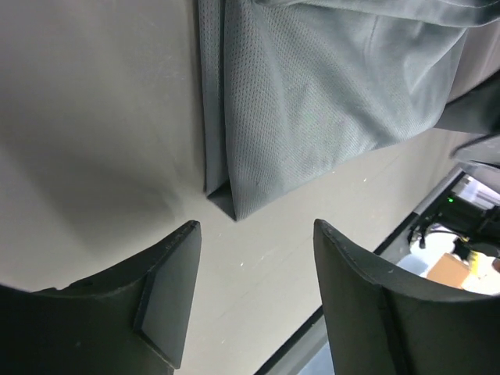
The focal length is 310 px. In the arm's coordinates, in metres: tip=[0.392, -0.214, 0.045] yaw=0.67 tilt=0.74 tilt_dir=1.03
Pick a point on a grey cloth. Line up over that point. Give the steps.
Grey cloth: at (316, 83)
Where the gripper would land: (246, 219)
Offset right in the picture ≈ 0.053 m
Offset up in the picture ≈ 0.055 m
Picture right, in the arm's axes = (cos(yaw), sin(yaw)) = (cos(0.67), sin(0.67)) = (0.784, 0.621)
Picture up, in the arm's axes = (-sin(yaw), cos(yaw)) = (-0.621, 0.784)
Move = offset right · picture right + offset up · picture up = 0.053 · (0.784, 0.621) + 0.055 · (-0.621, 0.784) = (0.007, 0.076) m
New position = tip + move = (0.392, -0.214) + (0.007, 0.076) = (0.399, -0.138) m
Length of the move = √(0.007² + 0.076²) = 0.076 m
Lined up before moving (within 0.02 m)? 0.076 ≥ 0.02, so no
